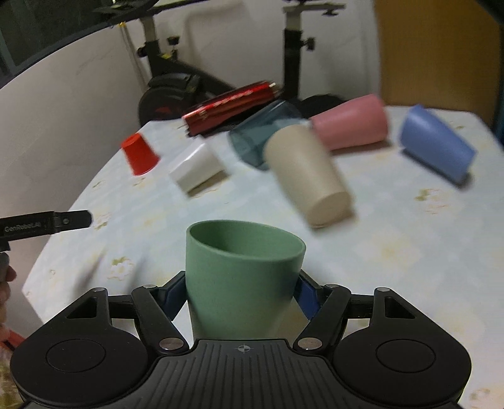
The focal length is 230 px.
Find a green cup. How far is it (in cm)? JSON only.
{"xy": [242, 267], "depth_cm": 9.1}
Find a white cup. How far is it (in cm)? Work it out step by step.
Position in the image: (197, 164)
Edges: (174, 181), (212, 151)
Span in the image = √((212 − 174)² + (181 − 151)²) = 48 px
Physical span ≈ 6.3 cm
Depth = focal length × physical span / span in the image = 230 × 6.3 / 48 = 30.2 cm
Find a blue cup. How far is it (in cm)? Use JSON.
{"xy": [427, 138], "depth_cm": 21.0}
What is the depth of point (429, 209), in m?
0.20
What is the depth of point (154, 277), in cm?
24.6
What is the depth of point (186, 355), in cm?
5.2
